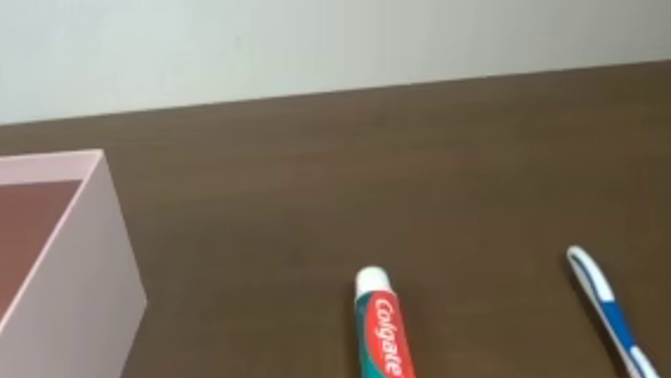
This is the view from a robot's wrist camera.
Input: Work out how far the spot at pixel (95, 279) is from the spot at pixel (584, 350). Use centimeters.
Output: approx. 22.2 cm
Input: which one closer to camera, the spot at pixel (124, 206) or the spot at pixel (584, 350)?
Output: the spot at pixel (584, 350)
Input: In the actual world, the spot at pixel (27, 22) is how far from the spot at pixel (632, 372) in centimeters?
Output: approx. 50.8 cm
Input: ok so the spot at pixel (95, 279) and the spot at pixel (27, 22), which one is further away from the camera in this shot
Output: the spot at pixel (27, 22)
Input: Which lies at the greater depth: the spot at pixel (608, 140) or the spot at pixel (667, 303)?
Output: the spot at pixel (608, 140)
